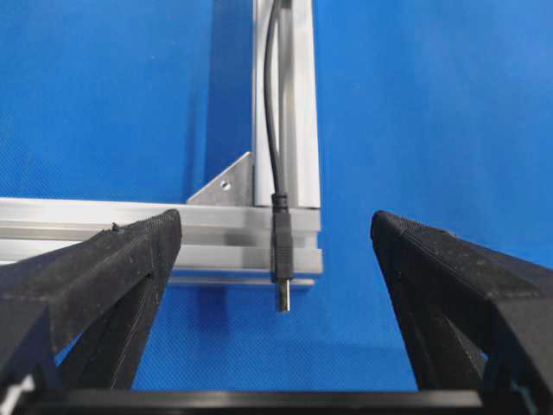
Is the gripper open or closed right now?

Open

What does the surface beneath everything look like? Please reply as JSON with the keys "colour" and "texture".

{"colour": "blue", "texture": "fine woven-looking"}

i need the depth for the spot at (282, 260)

Roughly 22.1 centimetres

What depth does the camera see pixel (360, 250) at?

Roughly 26.0 centimetres

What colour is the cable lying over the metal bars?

Black

